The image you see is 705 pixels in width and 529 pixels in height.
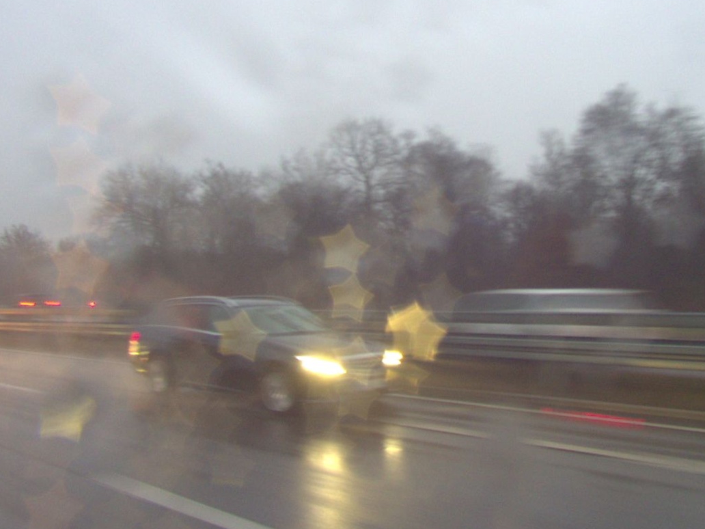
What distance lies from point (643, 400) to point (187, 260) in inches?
2487

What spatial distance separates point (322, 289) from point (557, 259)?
24433 mm

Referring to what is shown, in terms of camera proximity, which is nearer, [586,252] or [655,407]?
[655,407]

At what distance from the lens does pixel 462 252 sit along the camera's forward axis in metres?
41.9

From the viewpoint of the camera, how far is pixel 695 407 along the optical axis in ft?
26.9

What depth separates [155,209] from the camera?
230 feet

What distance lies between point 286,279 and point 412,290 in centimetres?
1532

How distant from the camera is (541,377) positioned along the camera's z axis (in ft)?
33.5

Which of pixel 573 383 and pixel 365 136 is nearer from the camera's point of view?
pixel 365 136

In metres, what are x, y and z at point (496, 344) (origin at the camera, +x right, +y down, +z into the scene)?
(2.34, 1.25, 10.85)

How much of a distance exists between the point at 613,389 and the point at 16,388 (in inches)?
393

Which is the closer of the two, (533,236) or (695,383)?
(695,383)

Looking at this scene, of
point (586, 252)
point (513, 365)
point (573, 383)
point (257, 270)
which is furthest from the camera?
point (257, 270)

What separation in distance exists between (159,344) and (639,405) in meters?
6.97

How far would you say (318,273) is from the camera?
55.2 meters

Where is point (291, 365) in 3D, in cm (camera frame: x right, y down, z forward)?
(-92, 150, 1037)

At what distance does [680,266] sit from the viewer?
31.3 meters

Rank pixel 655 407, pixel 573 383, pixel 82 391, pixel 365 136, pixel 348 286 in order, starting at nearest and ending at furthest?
pixel 365 136 → pixel 655 407 → pixel 573 383 → pixel 82 391 → pixel 348 286

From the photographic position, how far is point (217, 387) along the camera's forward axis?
9.83 metres

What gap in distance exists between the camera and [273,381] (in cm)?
1009

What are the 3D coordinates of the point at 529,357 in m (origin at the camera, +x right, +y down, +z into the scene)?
(2.75, 1.40, 10.40)

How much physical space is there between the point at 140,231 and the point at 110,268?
1187 cm

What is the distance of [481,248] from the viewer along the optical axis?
44538mm
